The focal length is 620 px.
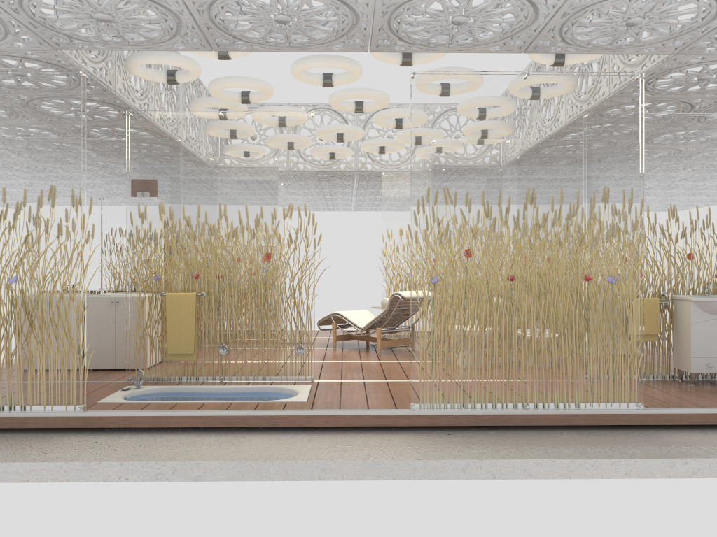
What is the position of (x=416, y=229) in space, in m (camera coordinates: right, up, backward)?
(0.45, 0.30, -4.75)

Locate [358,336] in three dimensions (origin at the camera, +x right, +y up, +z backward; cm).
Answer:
(0, -95, -862)

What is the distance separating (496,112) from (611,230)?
1268 mm

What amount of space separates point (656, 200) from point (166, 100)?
5.77 m

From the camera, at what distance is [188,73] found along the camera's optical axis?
619 centimetres

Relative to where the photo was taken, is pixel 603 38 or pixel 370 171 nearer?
pixel 603 38

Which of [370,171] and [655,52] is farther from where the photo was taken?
[370,171]

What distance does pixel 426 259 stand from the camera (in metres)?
4.75

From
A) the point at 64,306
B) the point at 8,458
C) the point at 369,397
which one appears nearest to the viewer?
the point at 8,458

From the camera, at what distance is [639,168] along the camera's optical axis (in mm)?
4785

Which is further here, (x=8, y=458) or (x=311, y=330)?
(x=311, y=330)

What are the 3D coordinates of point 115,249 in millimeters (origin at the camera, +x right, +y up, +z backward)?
(-2801, 222, -7168)

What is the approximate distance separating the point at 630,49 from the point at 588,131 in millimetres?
742

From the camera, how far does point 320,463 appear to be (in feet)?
13.3

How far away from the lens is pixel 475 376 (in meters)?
4.76

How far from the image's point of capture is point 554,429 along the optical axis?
4.84m

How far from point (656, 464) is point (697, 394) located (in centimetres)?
161

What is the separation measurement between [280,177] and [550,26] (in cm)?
277

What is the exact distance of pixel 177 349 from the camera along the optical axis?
5.88m

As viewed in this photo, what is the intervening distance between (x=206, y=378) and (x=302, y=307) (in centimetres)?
115

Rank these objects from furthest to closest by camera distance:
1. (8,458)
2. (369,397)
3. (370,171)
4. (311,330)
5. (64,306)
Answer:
(370,171)
(311,330)
(369,397)
(64,306)
(8,458)

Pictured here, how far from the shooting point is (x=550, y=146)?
4.77m

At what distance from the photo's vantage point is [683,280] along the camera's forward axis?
6055mm
